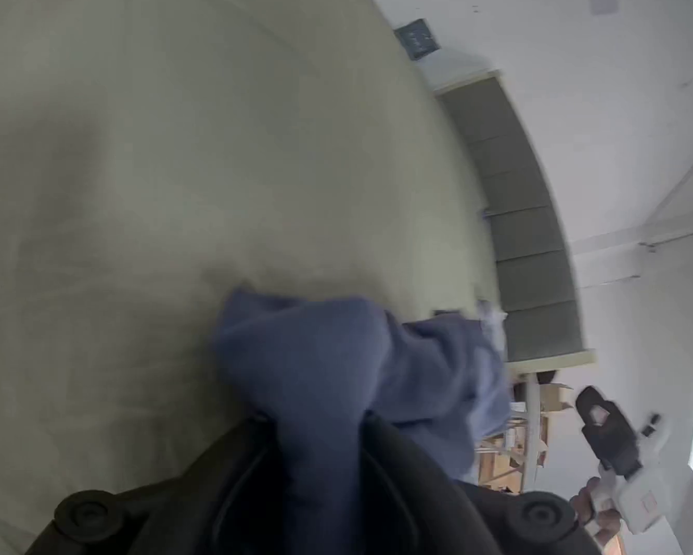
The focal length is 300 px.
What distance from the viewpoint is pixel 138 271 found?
3.17 inches

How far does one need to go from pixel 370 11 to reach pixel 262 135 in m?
0.673

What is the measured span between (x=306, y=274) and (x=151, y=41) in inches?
5.60

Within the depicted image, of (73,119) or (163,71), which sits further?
(163,71)

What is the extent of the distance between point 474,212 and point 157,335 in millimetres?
886

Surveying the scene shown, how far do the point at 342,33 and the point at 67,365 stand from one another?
1.339ft

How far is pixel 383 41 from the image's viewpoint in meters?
0.479

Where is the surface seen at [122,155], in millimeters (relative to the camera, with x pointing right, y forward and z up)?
(-78, 77, 43)

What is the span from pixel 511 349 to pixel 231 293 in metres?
0.962

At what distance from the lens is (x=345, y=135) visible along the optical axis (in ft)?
0.748

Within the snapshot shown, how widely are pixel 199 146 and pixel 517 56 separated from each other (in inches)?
59.77

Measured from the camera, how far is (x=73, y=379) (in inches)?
2.18

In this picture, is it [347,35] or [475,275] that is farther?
[475,275]

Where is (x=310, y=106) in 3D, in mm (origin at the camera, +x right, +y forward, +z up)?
(-24, 189, 123)

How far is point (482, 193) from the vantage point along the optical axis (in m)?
0.957

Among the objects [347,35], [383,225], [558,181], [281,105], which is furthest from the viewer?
[558,181]

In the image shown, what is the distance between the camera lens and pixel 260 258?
0.425 ft

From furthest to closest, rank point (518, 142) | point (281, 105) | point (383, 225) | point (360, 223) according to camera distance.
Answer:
1. point (518, 142)
2. point (383, 225)
3. point (360, 223)
4. point (281, 105)

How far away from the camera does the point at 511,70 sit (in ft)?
3.397

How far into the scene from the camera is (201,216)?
0.345 feet

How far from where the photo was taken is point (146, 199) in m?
0.085

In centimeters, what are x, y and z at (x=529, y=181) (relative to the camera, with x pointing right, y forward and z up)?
(65.4, 88.9, 32.7)

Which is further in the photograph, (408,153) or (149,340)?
(408,153)
